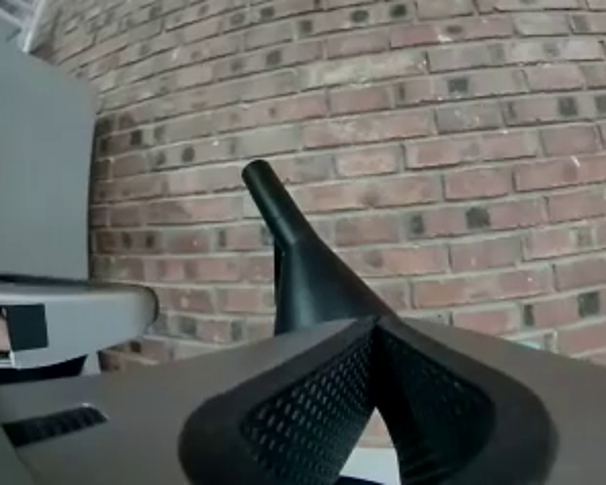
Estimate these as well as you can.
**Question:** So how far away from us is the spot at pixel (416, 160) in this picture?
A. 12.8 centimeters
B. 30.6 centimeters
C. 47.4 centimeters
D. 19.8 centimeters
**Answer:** C

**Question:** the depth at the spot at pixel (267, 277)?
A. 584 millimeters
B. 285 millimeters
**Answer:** A

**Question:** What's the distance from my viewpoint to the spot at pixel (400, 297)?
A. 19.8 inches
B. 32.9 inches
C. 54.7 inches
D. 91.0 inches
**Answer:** A

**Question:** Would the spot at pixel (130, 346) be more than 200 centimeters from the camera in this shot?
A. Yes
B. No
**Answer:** B

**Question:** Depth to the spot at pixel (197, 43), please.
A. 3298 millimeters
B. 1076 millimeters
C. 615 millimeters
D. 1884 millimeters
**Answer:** C

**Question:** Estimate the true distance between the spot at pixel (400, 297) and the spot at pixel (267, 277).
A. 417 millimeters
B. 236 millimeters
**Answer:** B

